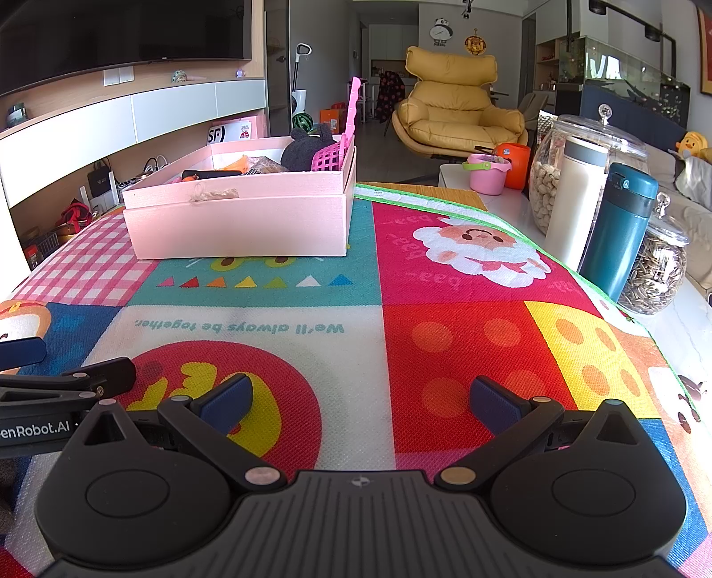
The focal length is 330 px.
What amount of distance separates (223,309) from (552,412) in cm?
19.2

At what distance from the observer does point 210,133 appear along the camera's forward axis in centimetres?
171.8

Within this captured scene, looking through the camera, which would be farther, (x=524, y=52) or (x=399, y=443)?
(x=524, y=52)

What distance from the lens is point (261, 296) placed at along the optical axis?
21.6cm

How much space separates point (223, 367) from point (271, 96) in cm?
227.4

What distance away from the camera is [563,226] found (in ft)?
1.322

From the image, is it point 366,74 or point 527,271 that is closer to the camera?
point 527,271

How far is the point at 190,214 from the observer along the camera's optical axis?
0.233 meters

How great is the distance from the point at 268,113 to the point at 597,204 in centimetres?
202.5

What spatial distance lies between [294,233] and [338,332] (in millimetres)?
96

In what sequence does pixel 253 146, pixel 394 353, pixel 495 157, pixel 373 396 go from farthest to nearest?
1. pixel 495 157
2. pixel 253 146
3. pixel 394 353
4. pixel 373 396

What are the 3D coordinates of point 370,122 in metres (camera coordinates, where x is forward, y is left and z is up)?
(4.354, -0.146, 2.578)

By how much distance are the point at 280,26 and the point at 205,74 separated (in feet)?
2.779

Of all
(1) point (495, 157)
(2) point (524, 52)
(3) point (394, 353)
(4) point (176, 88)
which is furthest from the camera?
(2) point (524, 52)

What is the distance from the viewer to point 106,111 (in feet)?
2.370

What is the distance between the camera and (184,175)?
300 mm

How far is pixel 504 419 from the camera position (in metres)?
0.097

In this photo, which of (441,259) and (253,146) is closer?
(441,259)

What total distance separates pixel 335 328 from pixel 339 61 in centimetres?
505.8

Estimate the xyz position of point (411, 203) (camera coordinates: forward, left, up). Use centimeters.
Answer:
(35.4, -5.6, 10.6)

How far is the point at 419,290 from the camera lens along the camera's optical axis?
217mm

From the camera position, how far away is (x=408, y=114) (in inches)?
61.04

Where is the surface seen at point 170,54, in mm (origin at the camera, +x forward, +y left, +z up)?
(981, 840, 1087)
